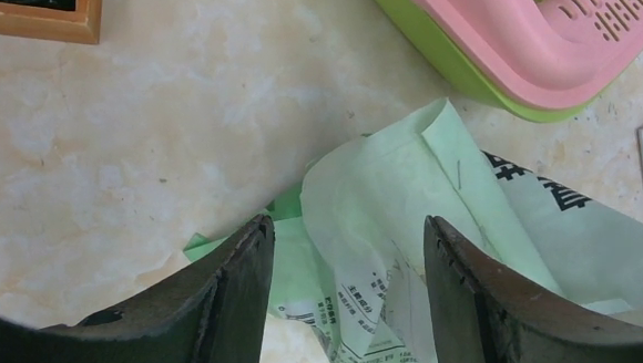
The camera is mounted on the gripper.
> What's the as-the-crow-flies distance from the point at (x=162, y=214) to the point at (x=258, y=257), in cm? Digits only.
23
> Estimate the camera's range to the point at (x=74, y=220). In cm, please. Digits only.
32
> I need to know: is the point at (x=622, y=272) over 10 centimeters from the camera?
yes
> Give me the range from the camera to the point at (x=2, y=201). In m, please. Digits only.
0.31
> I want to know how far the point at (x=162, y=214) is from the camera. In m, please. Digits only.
0.33
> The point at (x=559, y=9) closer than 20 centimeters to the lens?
no
